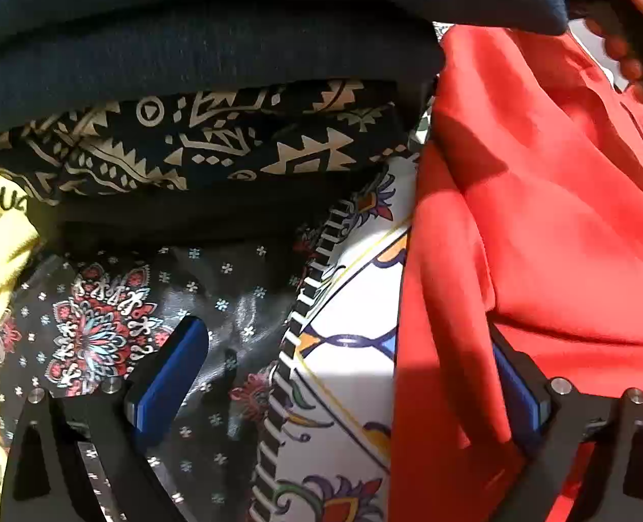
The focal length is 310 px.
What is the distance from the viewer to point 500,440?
0.246ft

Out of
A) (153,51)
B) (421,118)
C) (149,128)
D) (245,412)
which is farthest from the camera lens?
(421,118)

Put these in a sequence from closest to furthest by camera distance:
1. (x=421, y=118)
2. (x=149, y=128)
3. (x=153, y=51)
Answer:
(x=153, y=51)
(x=149, y=128)
(x=421, y=118)

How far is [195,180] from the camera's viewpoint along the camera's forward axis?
4.52 inches

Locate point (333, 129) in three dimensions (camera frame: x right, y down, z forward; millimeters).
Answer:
(4, -50, 111)

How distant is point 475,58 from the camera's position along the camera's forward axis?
0.456 feet

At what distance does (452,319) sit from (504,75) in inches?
5.38

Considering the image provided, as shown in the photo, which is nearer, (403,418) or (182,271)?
(403,418)

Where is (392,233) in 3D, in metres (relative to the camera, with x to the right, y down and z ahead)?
(0.031, -0.012, 0.136)

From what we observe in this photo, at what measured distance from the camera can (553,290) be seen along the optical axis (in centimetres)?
9.5

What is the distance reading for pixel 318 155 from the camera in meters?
0.12

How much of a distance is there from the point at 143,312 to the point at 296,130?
0.12 meters

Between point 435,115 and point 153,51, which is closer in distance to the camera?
point 153,51

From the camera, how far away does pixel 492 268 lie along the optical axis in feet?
0.35

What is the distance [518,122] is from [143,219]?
7.58 inches

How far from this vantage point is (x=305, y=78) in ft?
0.29

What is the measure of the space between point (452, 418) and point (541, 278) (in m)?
0.06

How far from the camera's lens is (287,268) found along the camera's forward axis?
17.9cm

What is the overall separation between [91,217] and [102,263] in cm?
3.1

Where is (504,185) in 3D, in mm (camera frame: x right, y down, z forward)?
(77, -30, 112)

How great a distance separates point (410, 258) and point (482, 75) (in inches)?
4.61

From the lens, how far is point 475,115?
5.07 inches

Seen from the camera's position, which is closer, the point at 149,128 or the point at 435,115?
the point at 149,128
